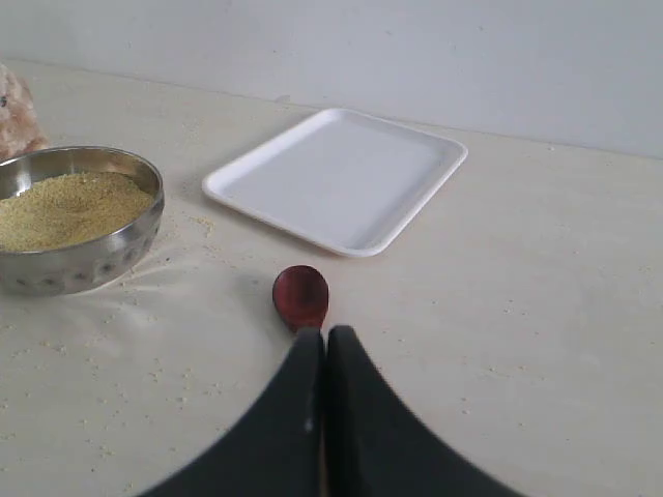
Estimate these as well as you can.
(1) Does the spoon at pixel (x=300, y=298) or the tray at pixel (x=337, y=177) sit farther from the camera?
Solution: tray
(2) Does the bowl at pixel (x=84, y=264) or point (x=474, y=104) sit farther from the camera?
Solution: point (x=474, y=104)
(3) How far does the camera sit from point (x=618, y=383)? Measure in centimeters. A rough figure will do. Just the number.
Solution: 34
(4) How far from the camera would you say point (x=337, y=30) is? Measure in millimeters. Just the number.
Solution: 629
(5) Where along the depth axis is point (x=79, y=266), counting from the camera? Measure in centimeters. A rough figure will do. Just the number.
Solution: 33
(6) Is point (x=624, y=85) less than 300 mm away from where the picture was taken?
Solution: No
